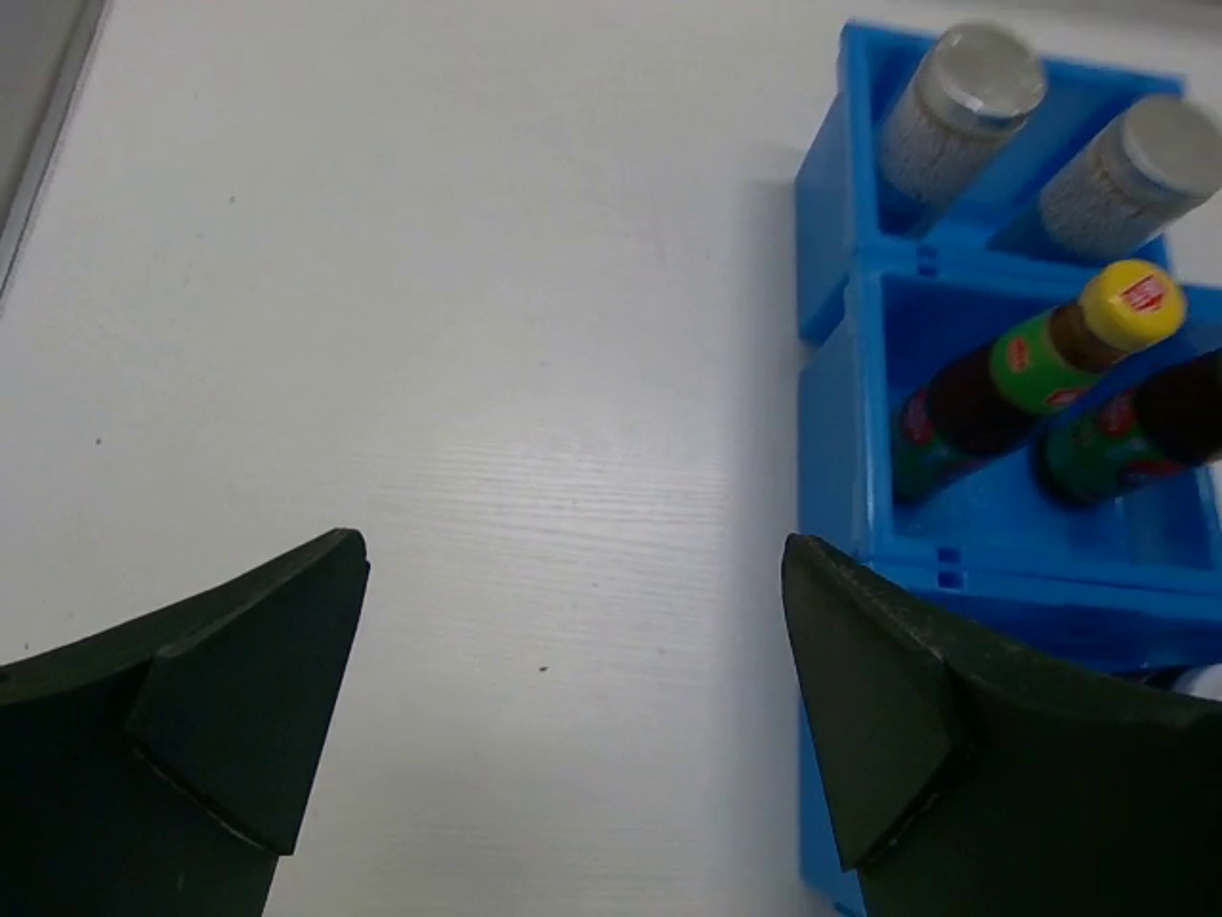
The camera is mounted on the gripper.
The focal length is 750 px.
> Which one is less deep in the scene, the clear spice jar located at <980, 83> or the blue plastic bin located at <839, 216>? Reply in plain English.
The clear spice jar sits closer.
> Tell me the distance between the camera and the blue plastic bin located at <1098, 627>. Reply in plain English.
336 millimetres or so.
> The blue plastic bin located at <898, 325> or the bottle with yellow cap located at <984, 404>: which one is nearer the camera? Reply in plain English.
I'd say the bottle with yellow cap.
